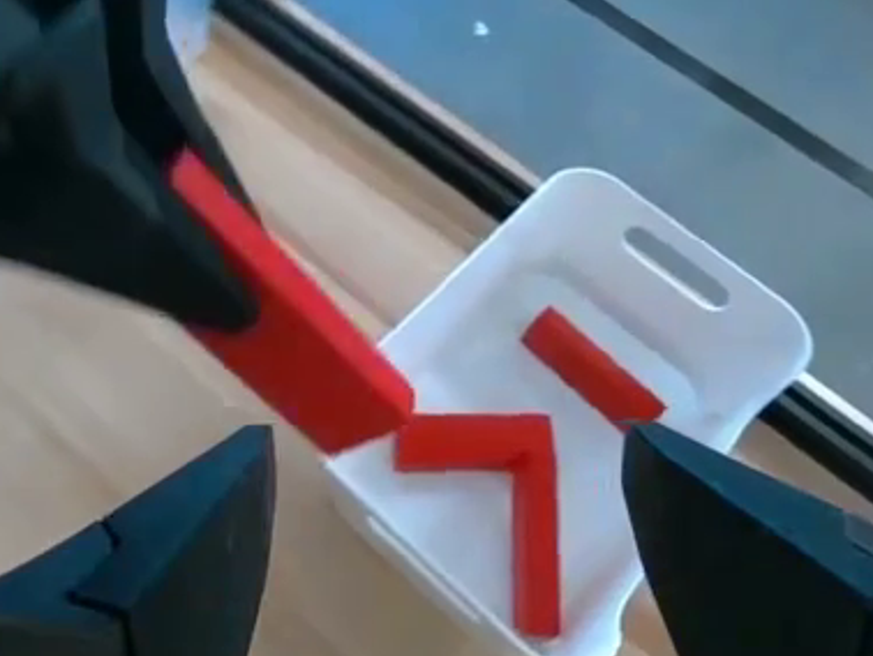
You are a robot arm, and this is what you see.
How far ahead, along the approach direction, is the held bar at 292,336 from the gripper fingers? approximately 5.0 centimeters
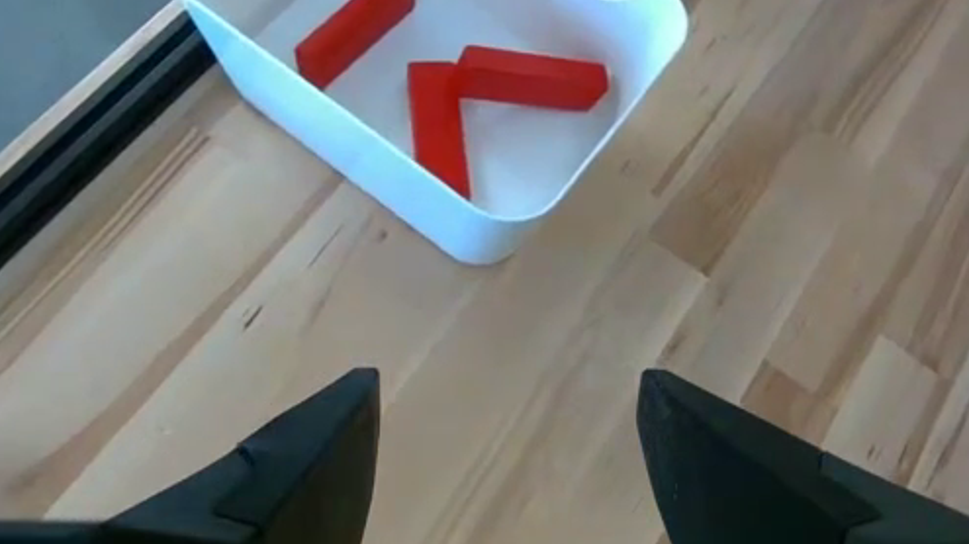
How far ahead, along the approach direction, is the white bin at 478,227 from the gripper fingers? approximately 15.3 centimeters
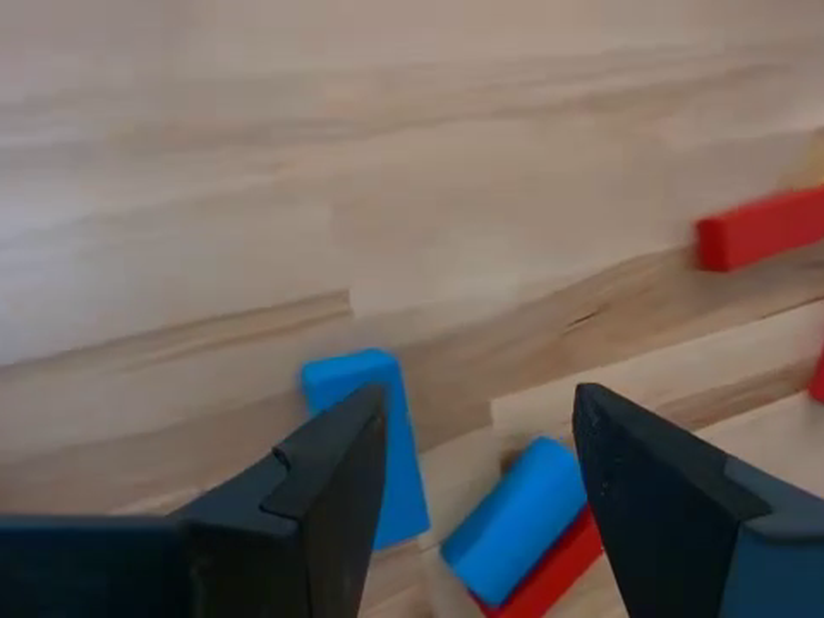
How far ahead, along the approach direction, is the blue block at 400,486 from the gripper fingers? approximately 6.4 centimeters
